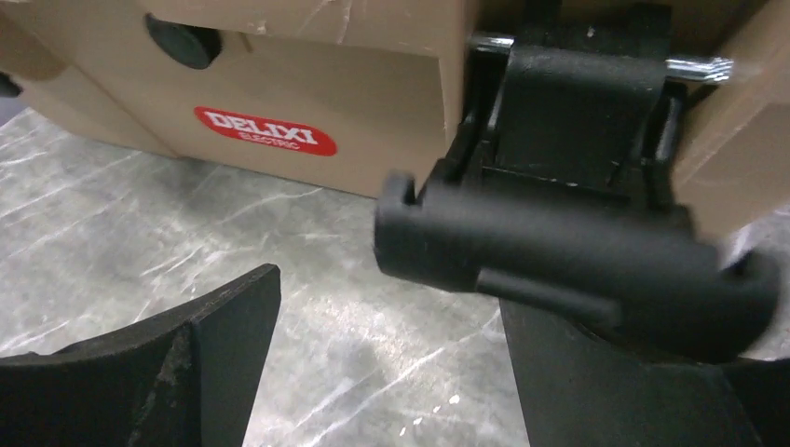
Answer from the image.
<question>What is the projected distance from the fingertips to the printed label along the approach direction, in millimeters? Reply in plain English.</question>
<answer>Close to 76 mm.</answer>
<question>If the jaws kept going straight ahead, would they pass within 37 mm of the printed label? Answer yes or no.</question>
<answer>No.</answer>
